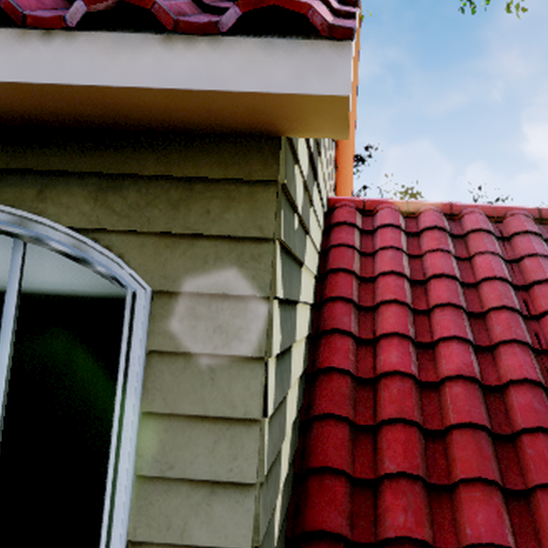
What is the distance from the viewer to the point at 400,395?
4048 mm

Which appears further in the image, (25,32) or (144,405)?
(144,405)

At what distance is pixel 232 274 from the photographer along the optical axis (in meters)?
2.31

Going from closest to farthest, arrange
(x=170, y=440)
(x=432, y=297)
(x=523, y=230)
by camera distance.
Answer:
(x=170, y=440), (x=432, y=297), (x=523, y=230)

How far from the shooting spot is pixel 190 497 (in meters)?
2.28

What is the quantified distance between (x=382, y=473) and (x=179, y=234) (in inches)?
89.2

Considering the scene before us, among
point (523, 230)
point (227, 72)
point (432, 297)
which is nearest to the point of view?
point (227, 72)

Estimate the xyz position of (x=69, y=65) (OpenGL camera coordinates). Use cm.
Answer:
(-72, 75, -195)

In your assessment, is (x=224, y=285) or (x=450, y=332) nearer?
(x=224, y=285)

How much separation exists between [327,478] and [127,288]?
204 centimetres

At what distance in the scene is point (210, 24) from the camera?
1864mm

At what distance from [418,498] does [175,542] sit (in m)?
1.82

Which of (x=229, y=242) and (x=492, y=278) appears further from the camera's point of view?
(x=492, y=278)

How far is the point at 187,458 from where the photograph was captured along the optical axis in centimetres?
229

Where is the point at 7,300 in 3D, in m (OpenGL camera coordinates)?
(-1.14, -0.10, -2.47)

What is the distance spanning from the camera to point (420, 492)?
350 centimetres

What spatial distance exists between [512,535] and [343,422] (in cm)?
129

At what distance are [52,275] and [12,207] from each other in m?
0.35

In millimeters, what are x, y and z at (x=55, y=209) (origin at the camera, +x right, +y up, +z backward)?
(-940, 295, -2439)

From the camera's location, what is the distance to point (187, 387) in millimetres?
2307

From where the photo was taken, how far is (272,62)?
6.07 feet

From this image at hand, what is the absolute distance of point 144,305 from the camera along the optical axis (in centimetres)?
236

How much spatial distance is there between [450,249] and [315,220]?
5.69ft
